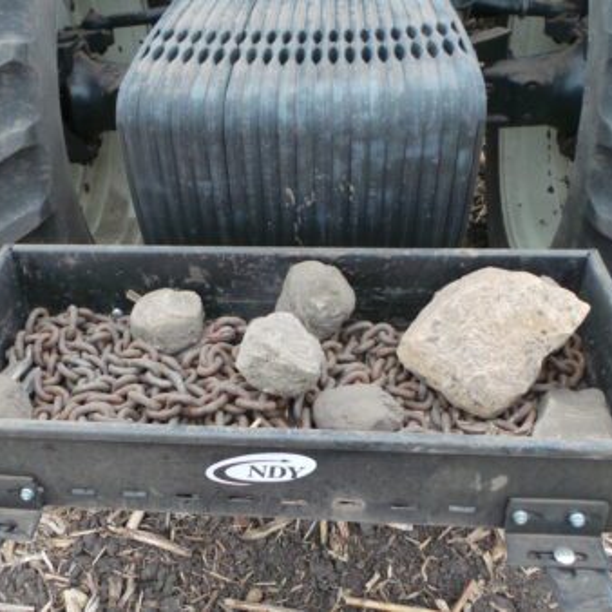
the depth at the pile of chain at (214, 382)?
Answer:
Approx. 1.465 m.
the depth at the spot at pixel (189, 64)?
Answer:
Approx. 1.548 m.
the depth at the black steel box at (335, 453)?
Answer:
Approx. 1.243 m.
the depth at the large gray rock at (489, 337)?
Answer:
Approx. 1.403 m.
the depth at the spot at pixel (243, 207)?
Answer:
Approx. 1.591 m.
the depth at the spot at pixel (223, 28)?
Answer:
Approx. 1.574 m.
